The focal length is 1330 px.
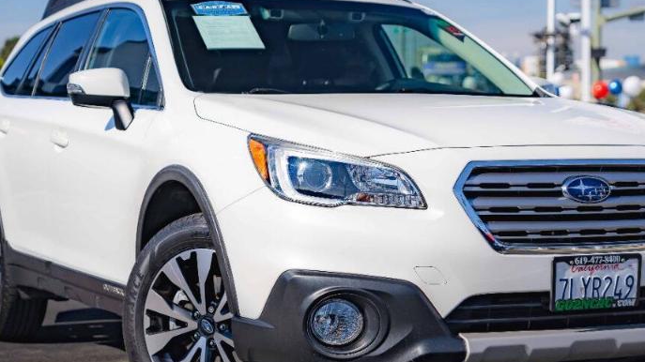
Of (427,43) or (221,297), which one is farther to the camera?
(427,43)

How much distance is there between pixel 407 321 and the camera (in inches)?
175

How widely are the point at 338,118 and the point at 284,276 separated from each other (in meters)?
0.70

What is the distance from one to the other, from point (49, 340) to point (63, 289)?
1.28 metres

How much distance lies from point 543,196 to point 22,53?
4.20 meters

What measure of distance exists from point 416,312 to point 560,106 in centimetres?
156

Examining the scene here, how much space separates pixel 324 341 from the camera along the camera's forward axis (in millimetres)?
4479

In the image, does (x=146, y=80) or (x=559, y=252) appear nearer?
(x=559, y=252)

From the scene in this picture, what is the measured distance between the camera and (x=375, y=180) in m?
4.51

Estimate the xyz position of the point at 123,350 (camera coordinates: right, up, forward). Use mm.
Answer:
(-1070, -912, 7207)

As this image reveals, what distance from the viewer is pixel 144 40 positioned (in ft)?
19.6

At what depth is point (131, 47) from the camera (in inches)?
240

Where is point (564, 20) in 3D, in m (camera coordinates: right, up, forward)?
(6.00, 3.99, 32.96)

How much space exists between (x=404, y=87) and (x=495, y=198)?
1492 millimetres

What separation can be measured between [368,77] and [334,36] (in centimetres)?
33

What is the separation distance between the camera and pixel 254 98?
17.5ft

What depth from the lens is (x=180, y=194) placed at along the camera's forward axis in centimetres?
520

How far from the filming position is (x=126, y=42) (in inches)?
244

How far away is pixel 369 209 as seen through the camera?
4450 millimetres

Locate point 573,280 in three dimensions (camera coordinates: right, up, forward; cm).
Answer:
(87, -35, 460)

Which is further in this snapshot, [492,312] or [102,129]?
[102,129]
